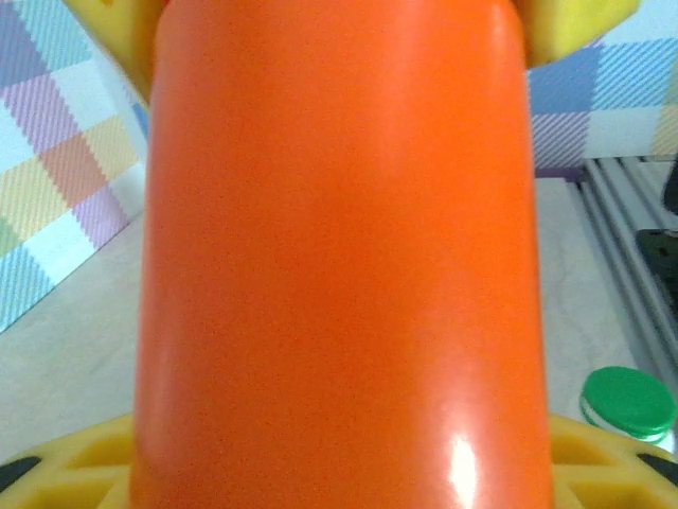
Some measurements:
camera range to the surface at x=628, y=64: 57 centimeters
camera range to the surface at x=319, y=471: 5 centimeters
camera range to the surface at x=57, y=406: 41 centimeters
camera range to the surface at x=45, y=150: 59 centimeters
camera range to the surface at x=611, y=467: 6 centimeters
